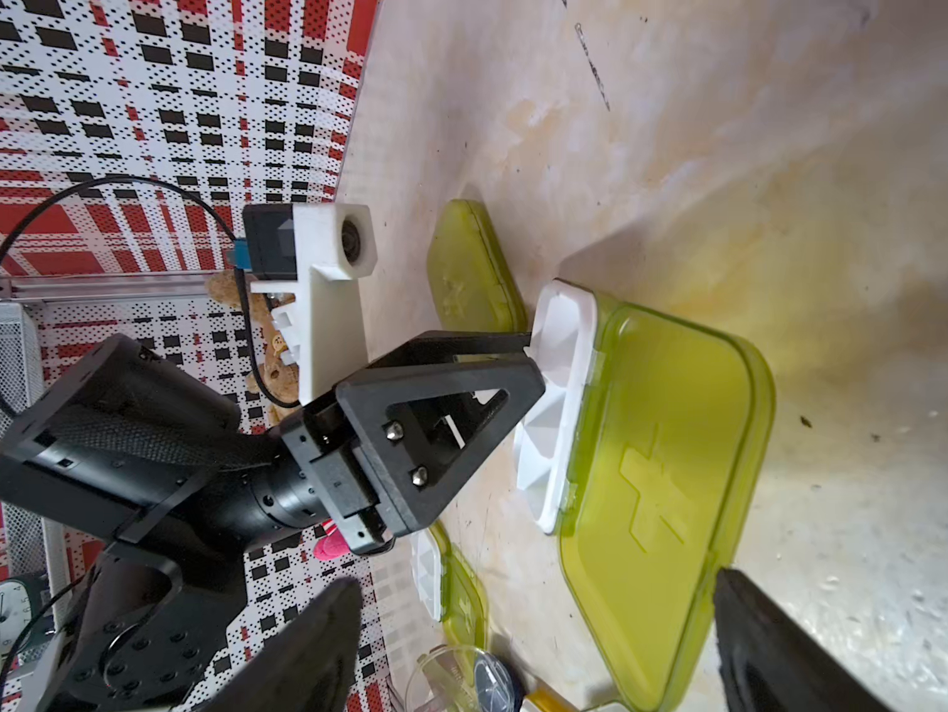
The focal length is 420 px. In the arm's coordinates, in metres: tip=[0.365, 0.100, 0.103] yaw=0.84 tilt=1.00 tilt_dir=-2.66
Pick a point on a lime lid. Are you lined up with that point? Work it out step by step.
Lime lid: pixel (474, 294)
Spot straight below the gripper: (750, 503)
Offset right in the image ≈ -0.160 m
Offset up in the image ≈ 0.066 m
Image right, in the arm's axes = (cos(yaw), sin(yaw)) = (cos(0.84), sin(0.84)) = (0.667, 0.745)
Image up, in the arm's axes = (-sin(yaw), cos(yaw)) = (-0.745, 0.667)
Move = offset right × image right + offset up × image up = -0.160 × (0.667, 0.745) + 0.066 × (-0.745, 0.667) = (-0.156, -0.075) m
Goal = tip + move = (0.365, 0.100) + (-0.156, -0.075) = (0.209, 0.025) m
Length of the move = √((-0.156)² + (-0.075)²) = 0.173 m
Lined up (within 0.02 m)? 0.173 ≥ 0.02, so no
